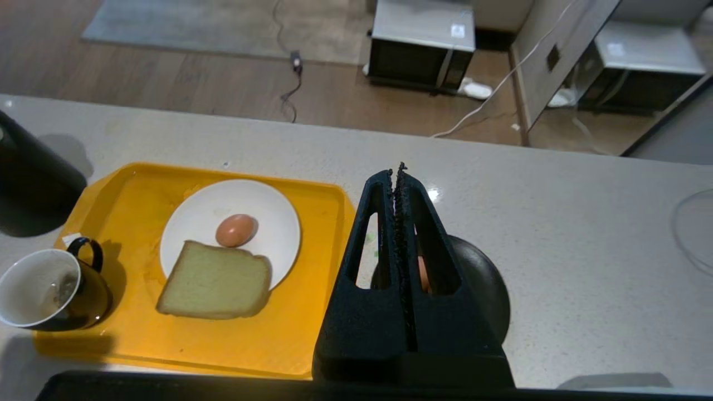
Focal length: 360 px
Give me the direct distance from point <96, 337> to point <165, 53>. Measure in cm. Approx. 179.6 centimetres
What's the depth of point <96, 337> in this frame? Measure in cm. Approx. 47.4 centimetres
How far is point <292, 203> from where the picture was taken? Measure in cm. Approx. 58.5 centimetres
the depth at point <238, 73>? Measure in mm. Approx. 1818 millimetres
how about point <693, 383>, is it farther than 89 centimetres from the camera Nope
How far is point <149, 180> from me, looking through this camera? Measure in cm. Approx. 59.1 centimetres
